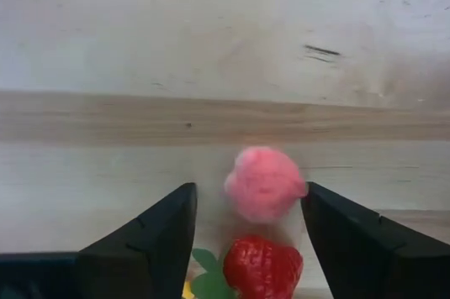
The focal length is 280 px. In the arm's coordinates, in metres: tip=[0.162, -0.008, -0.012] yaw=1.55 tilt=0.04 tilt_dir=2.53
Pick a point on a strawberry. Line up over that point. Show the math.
Strawberry: pixel (262, 262)
Spot straight below the gripper: (257, 193)
Offset right in the image ~ 0.000 m
Offset up in the image ~ -0.019 m
Image right, in the arm's axes = (cos(yaw), sin(yaw)) = (cos(1.55), sin(1.55)) = (0.021, 1.000)
Image up, in the arm's axes = (-sin(yaw), cos(yaw)) = (-1.000, 0.021)
Move = offset right * image right + offset up * image up = 0.000 * (0.021, 1.000) + (-0.019) * (-1.000, 0.021) = (0.019, 0.000) m
Goal = tip + move = (0.162, -0.008) + (0.019, 0.000) = (0.181, -0.008) m
Length of the move = sqrt(0.019**2 + 0.000**2) = 0.019 m
Lined up to begin with (within 0.02 m)? 0.019 < 0.02, so yes
